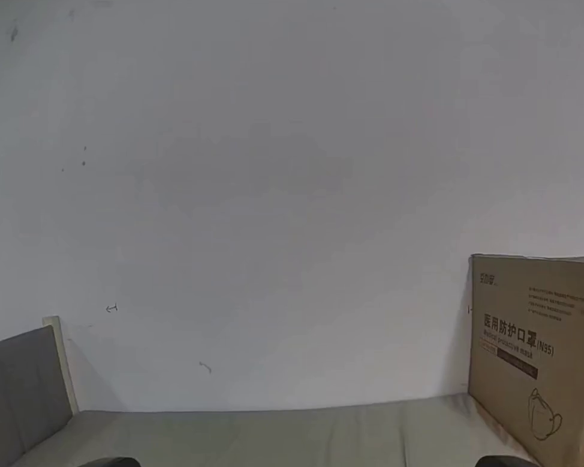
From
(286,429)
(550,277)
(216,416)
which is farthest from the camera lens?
(216,416)

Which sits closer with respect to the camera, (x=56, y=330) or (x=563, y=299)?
(x=563, y=299)

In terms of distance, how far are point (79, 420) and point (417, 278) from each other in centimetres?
132.2

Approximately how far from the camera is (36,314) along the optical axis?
1100 mm

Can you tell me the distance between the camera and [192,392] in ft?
3.47

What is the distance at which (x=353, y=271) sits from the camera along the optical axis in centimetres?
106.8

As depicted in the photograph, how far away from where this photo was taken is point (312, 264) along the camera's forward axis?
107.3cm

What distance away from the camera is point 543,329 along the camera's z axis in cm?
64.4

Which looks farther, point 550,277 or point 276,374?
point 276,374

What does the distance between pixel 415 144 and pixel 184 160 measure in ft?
2.51

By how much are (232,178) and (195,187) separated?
12.6cm

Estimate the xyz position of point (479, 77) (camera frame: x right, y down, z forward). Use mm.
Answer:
(673, -618, 1086)

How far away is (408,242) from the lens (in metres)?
1.07

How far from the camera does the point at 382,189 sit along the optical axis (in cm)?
107.8

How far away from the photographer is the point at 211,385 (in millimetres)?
1057

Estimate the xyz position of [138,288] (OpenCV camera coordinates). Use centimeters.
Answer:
(-53.1, 16.8, 109.1)

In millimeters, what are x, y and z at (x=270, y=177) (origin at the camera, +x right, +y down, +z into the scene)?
(-70, -182, 1094)

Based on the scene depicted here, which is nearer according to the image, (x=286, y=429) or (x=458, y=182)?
(x=286, y=429)

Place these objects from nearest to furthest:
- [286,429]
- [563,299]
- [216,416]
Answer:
[563,299] → [286,429] → [216,416]

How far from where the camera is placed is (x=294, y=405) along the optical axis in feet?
3.41

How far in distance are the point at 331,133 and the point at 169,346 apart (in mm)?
894

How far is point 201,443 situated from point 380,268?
771 mm

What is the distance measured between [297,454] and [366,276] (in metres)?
0.58
